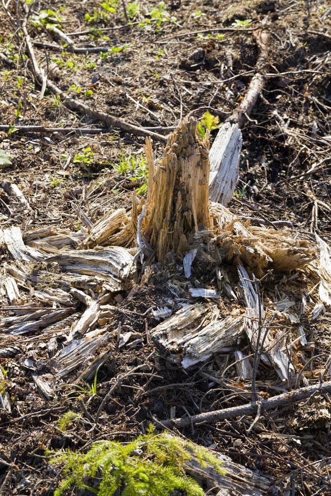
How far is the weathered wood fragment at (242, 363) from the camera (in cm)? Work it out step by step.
Edges: (239, 351), (243, 379)
Physical size ≈ 18.4 cm
Size in pixels = √((243 − 239)² + (379 − 351)²) = 28 px
Focal length ≈ 440 px
Depth = focal length × physical size ÷ size in pixels = 440 × 18.4 ÷ 28 = 289.1 cm
